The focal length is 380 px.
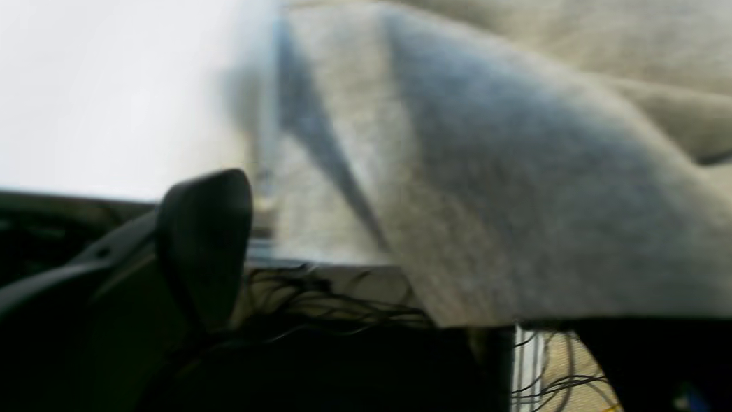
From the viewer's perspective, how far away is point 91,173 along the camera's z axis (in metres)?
0.126

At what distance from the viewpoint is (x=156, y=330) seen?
68 millimetres

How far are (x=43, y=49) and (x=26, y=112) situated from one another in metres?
0.023

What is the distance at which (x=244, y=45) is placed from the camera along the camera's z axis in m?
0.105

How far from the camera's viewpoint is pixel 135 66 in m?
0.129

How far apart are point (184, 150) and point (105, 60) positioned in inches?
2.33

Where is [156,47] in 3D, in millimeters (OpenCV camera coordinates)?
(-67, -51, 126)

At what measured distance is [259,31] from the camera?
0.104m

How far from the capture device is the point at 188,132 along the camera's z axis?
0.108 meters

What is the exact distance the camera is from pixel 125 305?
0.062m

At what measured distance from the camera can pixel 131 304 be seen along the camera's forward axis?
0.063 metres

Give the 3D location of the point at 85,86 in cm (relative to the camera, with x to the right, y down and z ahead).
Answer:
(-9.7, -4.1, 13.7)

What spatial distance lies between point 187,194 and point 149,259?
0.043 feet

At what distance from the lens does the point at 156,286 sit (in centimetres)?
6.8

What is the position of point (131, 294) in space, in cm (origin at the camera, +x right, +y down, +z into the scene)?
(-3.8, 1.4, 6.3)

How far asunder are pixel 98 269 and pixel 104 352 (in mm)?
13
